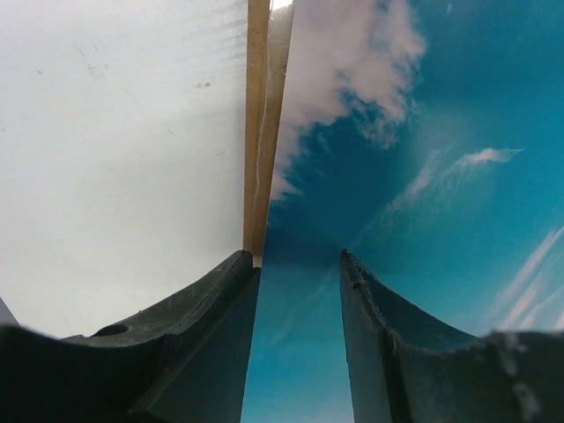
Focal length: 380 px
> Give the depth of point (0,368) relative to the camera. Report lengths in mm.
approx. 34 millimetres
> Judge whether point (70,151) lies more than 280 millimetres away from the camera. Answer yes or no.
no
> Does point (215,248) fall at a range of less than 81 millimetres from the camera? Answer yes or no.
no
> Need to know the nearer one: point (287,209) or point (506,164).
point (506,164)
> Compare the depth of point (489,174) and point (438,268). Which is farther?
point (438,268)
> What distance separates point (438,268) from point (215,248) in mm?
approx. 90 millimetres
